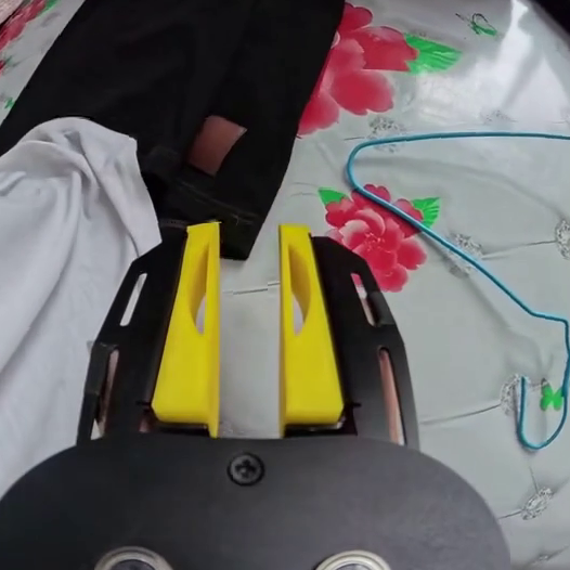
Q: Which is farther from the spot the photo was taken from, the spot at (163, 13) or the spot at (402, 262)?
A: Of the spot at (163, 13) and the spot at (402, 262), the camera is farther from the spot at (163, 13).
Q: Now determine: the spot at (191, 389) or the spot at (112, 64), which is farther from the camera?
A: In this photo, of the spot at (191, 389) and the spot at (112, 64), the more distant one is the spot at (112, 64).
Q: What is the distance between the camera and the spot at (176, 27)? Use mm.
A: In camera coordinates, the spot at (176, 27) has a depth of 257 mm.
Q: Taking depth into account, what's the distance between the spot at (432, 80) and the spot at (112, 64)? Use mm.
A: The estimated distance from the spot at (112, 64) to the spot at (432, 80) is 363 mm.
